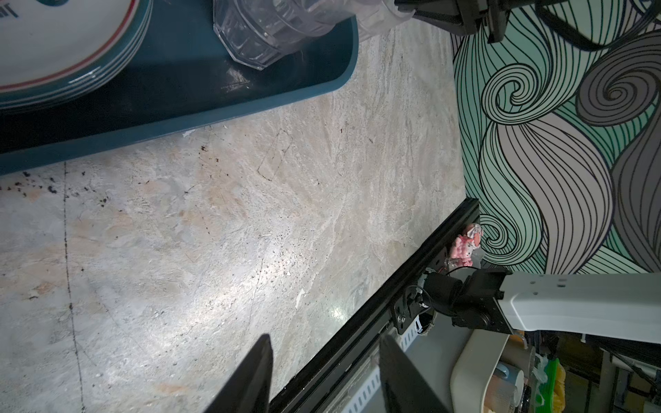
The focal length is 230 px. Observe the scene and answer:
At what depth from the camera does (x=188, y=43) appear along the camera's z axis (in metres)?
0.193

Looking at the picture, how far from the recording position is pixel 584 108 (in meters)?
0.434

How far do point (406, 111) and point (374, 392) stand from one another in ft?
1.468

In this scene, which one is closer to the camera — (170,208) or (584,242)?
(170,208)

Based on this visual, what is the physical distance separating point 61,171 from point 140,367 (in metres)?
0.153

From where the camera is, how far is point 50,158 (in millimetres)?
106

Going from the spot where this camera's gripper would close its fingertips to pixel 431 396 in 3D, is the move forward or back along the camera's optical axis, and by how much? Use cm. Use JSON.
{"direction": "back", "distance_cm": 3.1}

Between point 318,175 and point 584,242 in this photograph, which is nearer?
point 318,175

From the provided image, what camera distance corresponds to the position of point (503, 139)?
53.8cm

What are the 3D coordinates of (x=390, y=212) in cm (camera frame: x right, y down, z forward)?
(10.9, 0.1, 38.9)

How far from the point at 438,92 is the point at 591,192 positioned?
0.365 metres

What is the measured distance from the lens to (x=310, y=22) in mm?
154

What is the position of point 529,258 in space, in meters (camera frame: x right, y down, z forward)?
(0.522, 0.110, 0.592)

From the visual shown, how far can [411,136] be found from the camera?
0.412 m

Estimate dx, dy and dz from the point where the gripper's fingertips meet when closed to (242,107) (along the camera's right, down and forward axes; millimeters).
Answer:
(-55, -117, 62)

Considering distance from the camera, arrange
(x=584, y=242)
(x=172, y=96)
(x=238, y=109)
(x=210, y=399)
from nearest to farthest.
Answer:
1. (x=238, y=109)
2. (x=172, y=96)
3. (x=210, y=399)
4. (x=584, y=242)

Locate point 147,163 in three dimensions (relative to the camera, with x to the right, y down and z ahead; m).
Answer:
(-0.142, -0.037, 0.186)

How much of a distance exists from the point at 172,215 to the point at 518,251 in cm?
76.0

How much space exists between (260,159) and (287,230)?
8.0 cm

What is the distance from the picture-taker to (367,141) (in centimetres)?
34.2

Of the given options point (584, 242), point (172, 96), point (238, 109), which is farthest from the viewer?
point (584, 242)

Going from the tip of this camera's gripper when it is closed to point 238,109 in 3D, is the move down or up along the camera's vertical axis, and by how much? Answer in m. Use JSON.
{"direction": "up", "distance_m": 0.116}

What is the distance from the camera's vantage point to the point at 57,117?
0.493ft

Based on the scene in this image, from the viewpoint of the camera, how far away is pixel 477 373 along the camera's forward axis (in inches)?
21.69

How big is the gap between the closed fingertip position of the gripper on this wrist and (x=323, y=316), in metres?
0.234

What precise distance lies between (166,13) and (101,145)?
0.437ft

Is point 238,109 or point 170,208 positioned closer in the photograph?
point 238,109
